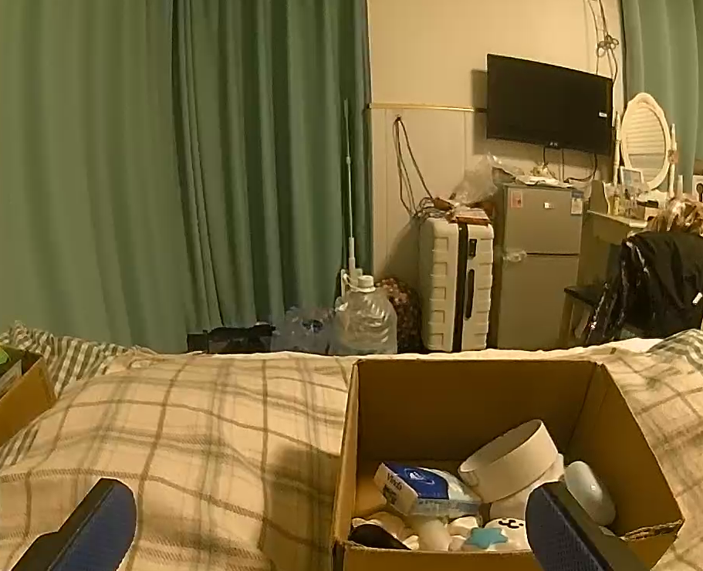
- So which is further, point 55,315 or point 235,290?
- Point 235,290
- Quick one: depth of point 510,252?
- 198.4 cm
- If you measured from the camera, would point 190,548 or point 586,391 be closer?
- Point 190,548
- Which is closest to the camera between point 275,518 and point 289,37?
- Point 275,518
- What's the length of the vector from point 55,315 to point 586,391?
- 117.6 cm
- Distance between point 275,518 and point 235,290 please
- 217.1 cm
